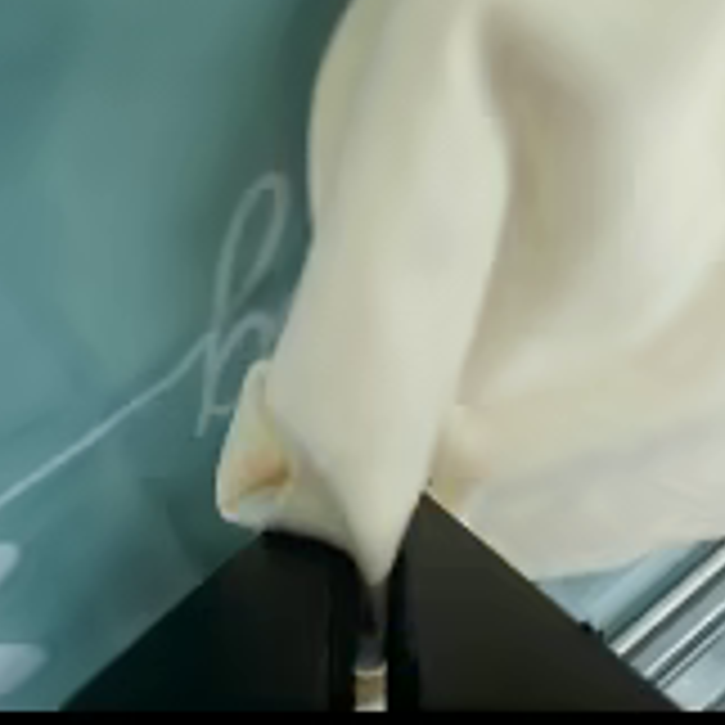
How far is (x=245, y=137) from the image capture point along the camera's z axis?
0.504ft

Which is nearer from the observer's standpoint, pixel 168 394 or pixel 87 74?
pixel 87 74

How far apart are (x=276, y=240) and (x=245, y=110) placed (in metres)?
0.023

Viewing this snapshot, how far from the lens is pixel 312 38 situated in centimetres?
15.1

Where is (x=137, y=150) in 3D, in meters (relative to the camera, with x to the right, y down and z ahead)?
(-0.030, -0.028, 0.145)

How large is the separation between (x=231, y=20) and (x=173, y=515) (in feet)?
0.278

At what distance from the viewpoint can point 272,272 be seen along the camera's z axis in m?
0.170

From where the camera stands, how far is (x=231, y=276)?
0.543 ft

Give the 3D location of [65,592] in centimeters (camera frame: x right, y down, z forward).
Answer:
(-4.9, 3.8, 18.0)

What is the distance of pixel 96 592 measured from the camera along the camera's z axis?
0.604 feet

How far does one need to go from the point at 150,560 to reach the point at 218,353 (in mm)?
41

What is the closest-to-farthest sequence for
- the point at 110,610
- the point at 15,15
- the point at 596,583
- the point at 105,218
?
the point at 15,15
the point at 105,218
the point at 110,610
the point at 596,583

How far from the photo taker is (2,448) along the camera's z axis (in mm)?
158

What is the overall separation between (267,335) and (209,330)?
0.011m

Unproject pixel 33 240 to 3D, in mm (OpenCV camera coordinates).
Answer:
(-43, -16, 143)

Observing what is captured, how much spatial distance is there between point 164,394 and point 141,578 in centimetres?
3.8

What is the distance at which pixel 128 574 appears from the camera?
0.612 feet

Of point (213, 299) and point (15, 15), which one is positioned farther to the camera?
point (213, 299)

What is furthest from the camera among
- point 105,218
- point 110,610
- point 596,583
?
point 596,583

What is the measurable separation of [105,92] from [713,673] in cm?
32.7

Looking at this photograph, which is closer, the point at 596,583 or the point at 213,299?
the point at 213,299

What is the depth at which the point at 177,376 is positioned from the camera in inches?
6.68

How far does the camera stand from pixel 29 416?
0.517 ft
